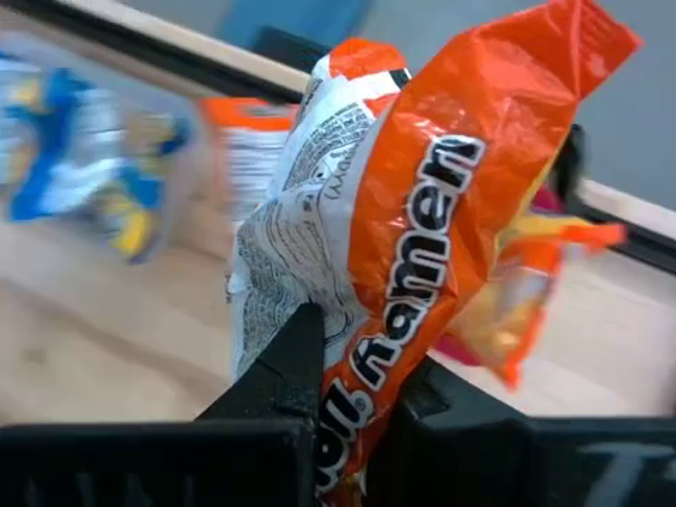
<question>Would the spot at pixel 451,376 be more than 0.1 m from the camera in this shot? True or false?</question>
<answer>false</answer>
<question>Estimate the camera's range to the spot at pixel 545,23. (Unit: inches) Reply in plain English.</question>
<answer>Measured from the camera, the spot at pixel 545,23 is 3.0 in away.</answer>
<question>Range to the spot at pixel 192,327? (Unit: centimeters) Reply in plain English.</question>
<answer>The range from the camera to the spot at pixel 192,327 is 37.4 cm.</answer>
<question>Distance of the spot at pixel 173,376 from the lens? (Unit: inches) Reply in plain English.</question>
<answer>Looking through the camera, the spot at pixel 173,376 is about 14.6 in away.</answer>
